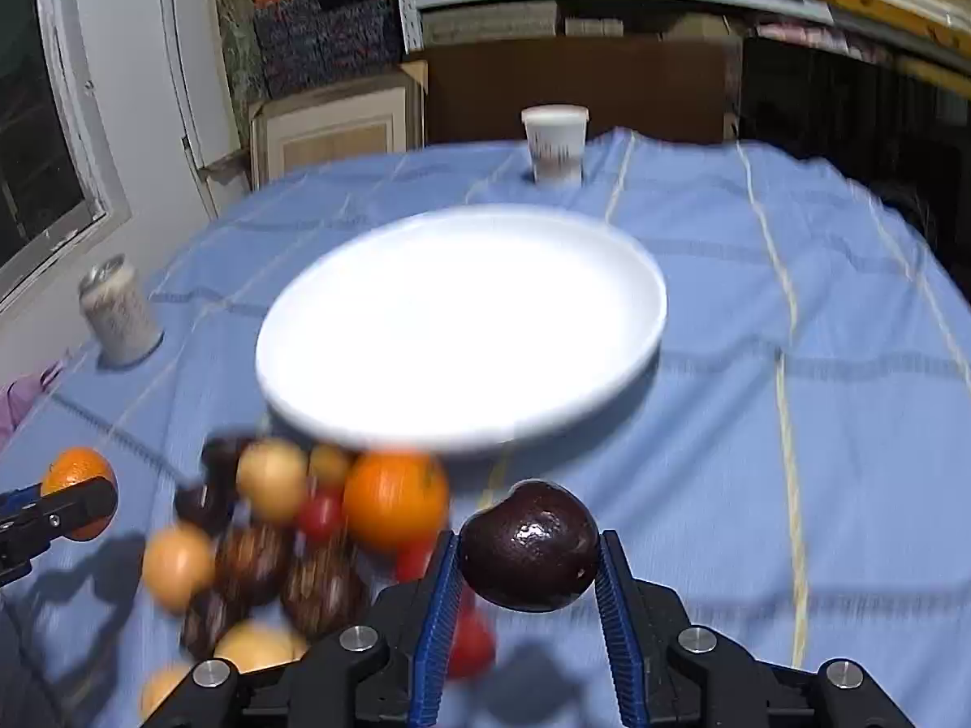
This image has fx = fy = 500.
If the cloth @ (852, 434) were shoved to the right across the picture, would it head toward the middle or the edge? the edge
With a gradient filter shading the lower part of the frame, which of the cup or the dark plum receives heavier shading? the dark plum
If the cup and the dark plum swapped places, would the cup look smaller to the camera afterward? no
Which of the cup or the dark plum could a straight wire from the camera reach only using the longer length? the cup
